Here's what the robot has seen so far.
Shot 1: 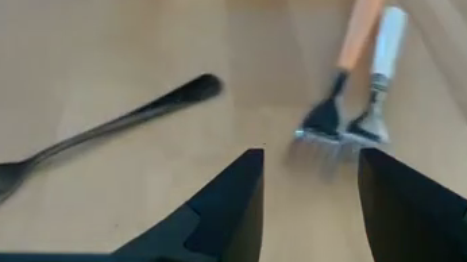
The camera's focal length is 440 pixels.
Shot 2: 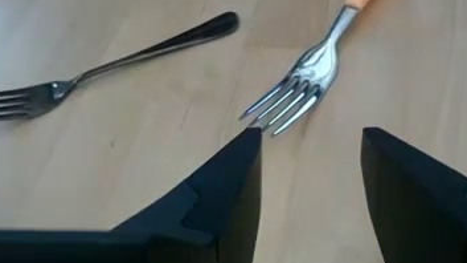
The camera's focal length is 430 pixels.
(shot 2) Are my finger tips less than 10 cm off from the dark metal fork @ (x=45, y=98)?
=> Nope.
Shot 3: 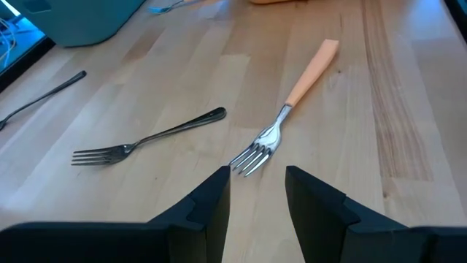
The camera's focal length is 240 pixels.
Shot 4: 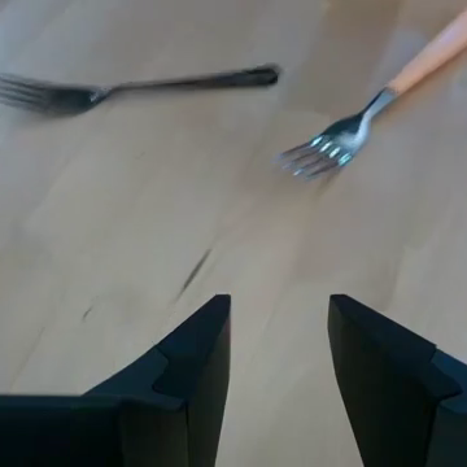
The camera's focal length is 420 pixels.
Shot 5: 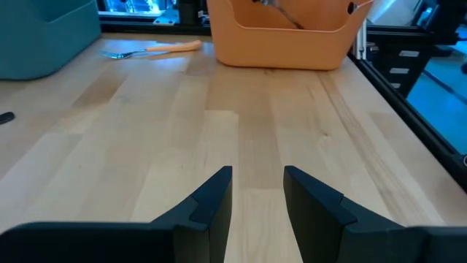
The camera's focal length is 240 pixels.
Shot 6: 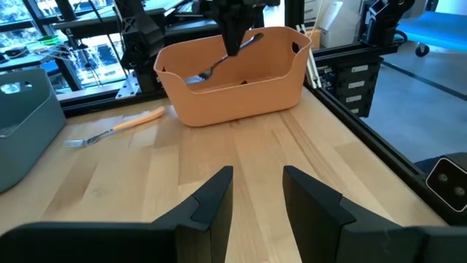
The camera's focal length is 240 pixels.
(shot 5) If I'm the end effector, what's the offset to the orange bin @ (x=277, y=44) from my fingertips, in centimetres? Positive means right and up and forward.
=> (5.8, 6.2, 32.2)
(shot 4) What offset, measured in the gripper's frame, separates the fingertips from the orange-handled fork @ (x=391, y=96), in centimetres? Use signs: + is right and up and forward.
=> (7.9, 5.0, 16.6)
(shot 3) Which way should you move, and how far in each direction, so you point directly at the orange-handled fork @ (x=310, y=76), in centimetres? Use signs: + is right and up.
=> (7.0, 2.7)
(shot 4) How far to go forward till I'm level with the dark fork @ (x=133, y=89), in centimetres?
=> 18.5
